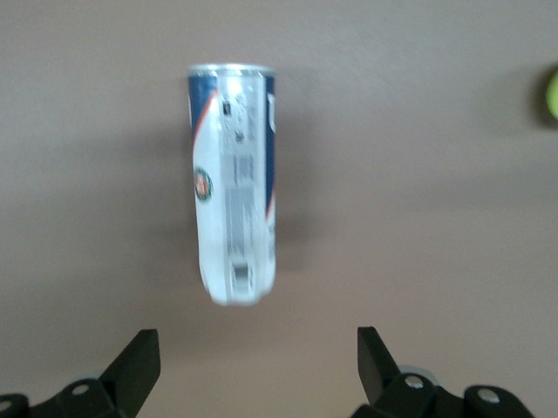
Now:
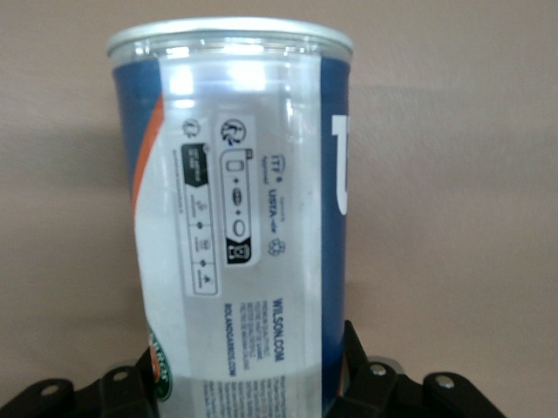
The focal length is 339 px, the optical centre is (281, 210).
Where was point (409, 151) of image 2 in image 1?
[305, 84]
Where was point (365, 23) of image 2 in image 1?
[269, 20]
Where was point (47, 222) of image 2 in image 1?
[125, 152]
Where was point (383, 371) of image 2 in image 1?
on the gripper
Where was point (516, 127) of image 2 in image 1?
[360, 62]
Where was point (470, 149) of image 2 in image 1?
[338, 77]
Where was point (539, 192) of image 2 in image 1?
[380, 95]
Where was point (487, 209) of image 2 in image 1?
[354, 109]
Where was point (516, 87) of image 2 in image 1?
[355, 40]
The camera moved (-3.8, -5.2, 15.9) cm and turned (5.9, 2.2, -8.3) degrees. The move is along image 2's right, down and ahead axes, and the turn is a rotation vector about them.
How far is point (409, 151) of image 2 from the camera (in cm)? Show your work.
In image 1: (305, 84)
Lens distortion: small
Corrected for the turn = (305, 84) rotated by (-5.9, -2.2, 8.3) degrees = (306, 126)
Shift in x = 306 - 409 = -103 px
Pixels from centre = 306 - 281 = 25 px
Depth = (focal length · move right - pixels from centre · move ahead) / shift = (339 · (-3.8) - 25 · 15.9) / (-103) = (-1288.2 - 397.5) / (-103) = -1685.7 / (-103) = 16.4 cm
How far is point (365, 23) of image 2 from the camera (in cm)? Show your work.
In image 1: (269, 20)
Lens distortion: small
Corrected for the turn = (269, 20) rotated by (-5.9, -2.2, 8.3) degrees = (281, 63)
Shift in x = 281 - 365 = -84 px
Pixels from centre = 281 - 281 = 0 px
Depth = (focal length · move right - pixels from centre · move ahead) / shift = (339 · (-3.8) - 0 · 15.9) / (-84) = (-1288.2 - 0) / (-84) = -1288.2 / (-84) = 15.3 cm
